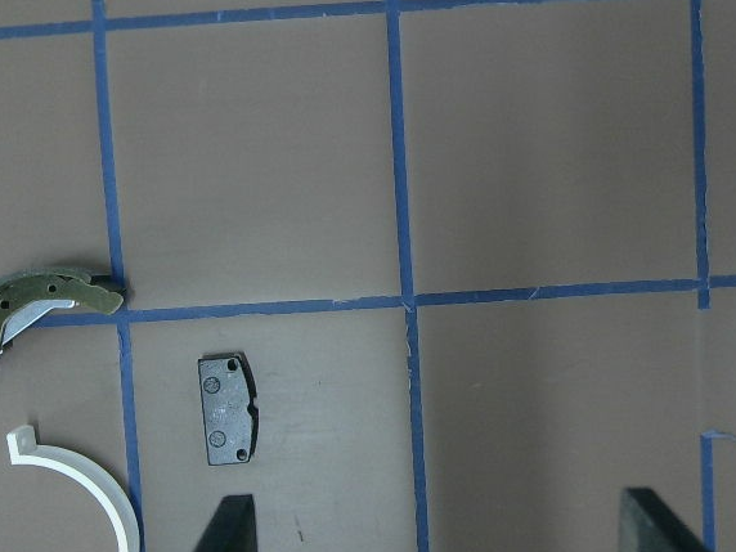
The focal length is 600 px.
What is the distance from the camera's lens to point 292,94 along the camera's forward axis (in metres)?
0.494

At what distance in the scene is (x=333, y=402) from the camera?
0.499m

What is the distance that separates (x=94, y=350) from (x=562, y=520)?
41.9 cm

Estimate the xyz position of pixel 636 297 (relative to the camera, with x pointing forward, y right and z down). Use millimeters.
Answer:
(486, 222, 18)

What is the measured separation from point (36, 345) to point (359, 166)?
1.017ft

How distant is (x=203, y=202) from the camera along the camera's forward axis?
0.500 m

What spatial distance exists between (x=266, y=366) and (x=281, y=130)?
0.195 m

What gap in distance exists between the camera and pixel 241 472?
50.4 cm

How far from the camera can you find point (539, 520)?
0.494m

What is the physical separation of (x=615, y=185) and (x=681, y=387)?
6.96 inches

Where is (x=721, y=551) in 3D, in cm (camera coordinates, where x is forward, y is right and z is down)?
(48.7, 29.8, 23.3)

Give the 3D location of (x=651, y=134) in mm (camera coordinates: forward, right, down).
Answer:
(482, 231, -116)

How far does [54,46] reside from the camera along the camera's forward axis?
1.646 ft

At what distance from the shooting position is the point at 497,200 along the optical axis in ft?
1.606

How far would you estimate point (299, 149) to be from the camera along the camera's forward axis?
495 mm

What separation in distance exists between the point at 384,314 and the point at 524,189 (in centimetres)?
15.5

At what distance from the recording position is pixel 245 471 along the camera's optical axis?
19.83 inches

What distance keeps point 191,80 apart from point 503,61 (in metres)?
0.256
